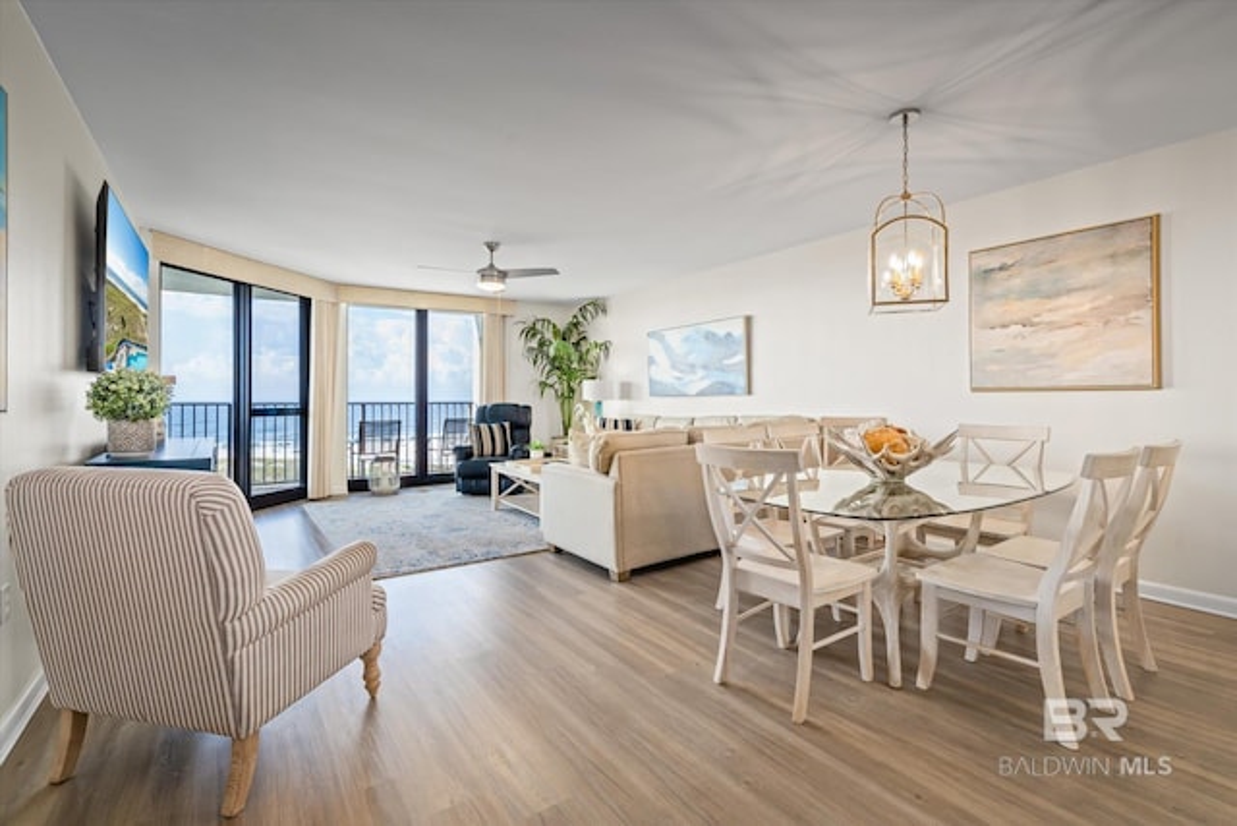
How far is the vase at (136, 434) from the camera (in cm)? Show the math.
Opposite edges: (106, 438), (159, 436)
Actual size ≈ 24.5 cm
Size in pixels = √((159 - 106)² + (438 - 436)²) = 53 px
Focal length ≈ 580 px
Depth = focal length × actual size / size in pixels = 580 × 24.5 / 53 = 268.1 cm
